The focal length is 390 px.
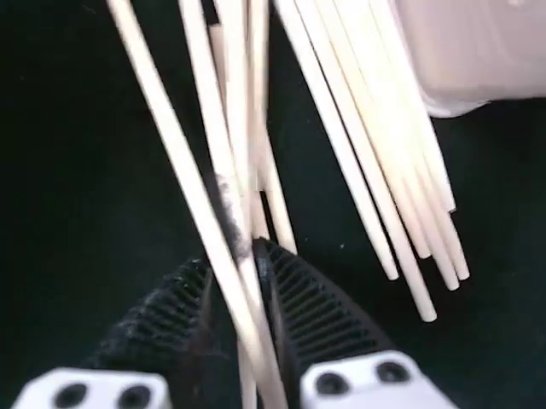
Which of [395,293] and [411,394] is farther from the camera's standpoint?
[395,293]

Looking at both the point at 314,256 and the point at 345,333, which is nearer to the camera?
the point at 345,333

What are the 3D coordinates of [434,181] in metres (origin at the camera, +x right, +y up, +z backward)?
(0.061, 0.007, -0.142)

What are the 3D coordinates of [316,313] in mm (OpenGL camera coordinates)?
(12, -29, -99)

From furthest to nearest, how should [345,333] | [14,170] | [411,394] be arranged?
[14,170], [345,333], [411,394]

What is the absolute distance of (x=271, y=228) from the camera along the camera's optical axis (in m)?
0.14

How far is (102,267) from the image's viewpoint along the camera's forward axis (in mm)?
138

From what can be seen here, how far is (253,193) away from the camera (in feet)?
0.45

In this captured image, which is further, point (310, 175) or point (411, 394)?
point (310, 175)

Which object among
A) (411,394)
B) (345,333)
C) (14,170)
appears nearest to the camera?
(411,394)

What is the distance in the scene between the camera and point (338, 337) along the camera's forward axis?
0.09 metres

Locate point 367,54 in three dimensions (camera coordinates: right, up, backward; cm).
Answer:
(3.4, 4.9, -13.2)

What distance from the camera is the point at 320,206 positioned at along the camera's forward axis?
143 mm

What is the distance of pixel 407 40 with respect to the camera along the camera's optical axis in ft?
0.43

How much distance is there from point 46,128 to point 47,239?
38mm

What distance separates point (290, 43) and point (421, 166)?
0.06 m

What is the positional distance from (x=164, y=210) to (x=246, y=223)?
0.105ft

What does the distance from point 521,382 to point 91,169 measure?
7.65 inches

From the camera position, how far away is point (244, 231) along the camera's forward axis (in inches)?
4.95

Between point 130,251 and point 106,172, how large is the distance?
0.096ft

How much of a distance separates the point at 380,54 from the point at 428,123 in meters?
0.03

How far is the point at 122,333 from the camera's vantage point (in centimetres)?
8.9

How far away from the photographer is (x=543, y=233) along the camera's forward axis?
0.508ft
